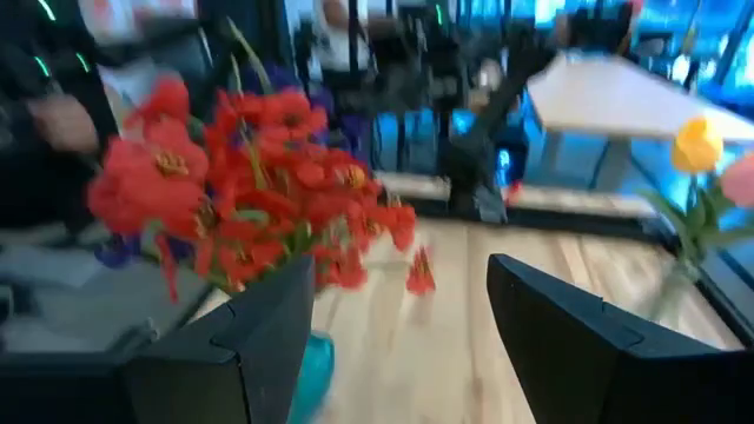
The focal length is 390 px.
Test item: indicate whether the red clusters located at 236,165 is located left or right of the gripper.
left

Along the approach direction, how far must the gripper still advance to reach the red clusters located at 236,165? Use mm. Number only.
95

